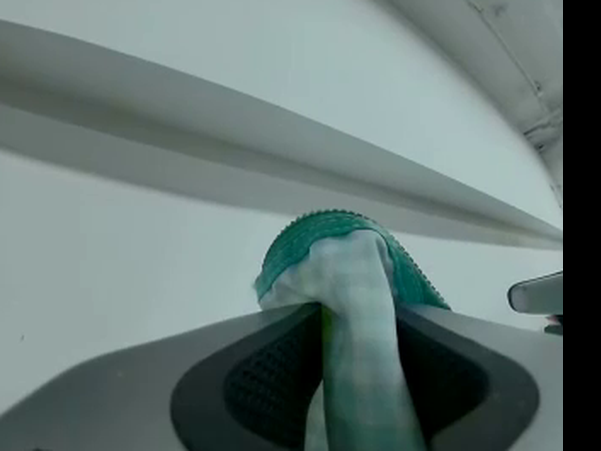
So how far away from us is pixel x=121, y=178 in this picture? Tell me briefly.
Looks like 46.8cm.
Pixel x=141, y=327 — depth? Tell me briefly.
Pixel x=141, y=327 sits about 41.3cm away.
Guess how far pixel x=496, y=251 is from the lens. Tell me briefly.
Its depth is about 103.6cm.
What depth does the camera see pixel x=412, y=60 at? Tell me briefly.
102.2cm or so.
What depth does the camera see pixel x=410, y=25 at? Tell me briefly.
The camera is 137.4cm from pixel x=410, y=25.
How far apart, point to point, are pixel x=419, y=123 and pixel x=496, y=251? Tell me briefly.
Approximately 85.5cm.
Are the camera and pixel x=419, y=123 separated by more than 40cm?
yes
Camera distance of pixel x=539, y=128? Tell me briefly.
Somewhere near 229.2cm.
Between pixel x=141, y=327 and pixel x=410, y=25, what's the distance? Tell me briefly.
Roughly 223.2cm.
